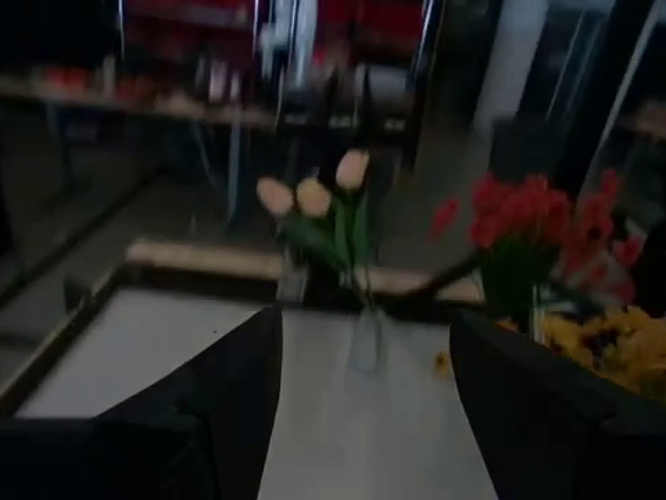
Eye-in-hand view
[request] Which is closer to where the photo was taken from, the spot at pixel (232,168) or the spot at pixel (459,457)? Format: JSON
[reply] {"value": "spot at pixel (459,457)"}
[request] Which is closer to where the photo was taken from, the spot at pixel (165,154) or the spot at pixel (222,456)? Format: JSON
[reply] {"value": "spot at pixel (222,456)"}
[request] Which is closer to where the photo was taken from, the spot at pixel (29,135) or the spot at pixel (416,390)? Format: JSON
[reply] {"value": "spot at pixel (416,390)"}
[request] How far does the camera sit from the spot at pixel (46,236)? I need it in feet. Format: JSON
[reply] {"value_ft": 8.6}
